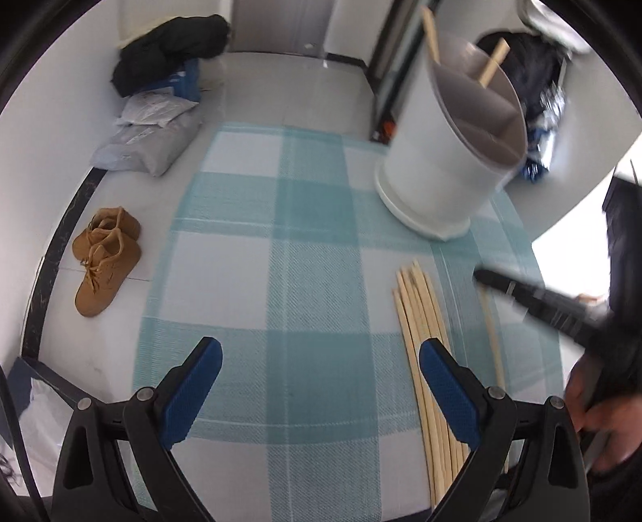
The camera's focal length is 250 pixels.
### Of the two, the spot at pixel (214, 277) and the spot at pixel (215, 202), which one is farther back? Reply in plain English.
Farther: the spot at pixel (215, 202)

### Is the spot at pixel (400, 275) less than 0.14 meters out from the lens? Return a boolean.
false

### Find the distance between the spot at pixel (528, 295) and the camera. (in meters) Reply in plain English.
It's roughly 0.109 meters from the lens.

### How far off is the spot at pixel (300, 439) from the spot at pixel (400, 275) in meters? Reply in plain English.
They're about 0.142 meters apart.

